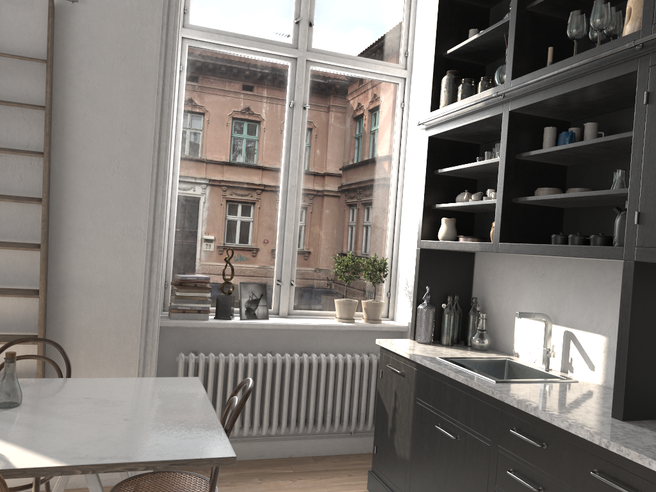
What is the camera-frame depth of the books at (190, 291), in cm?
381.4
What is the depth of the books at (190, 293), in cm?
382.1
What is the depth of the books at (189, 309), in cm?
379.9
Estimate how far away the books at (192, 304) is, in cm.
381.7
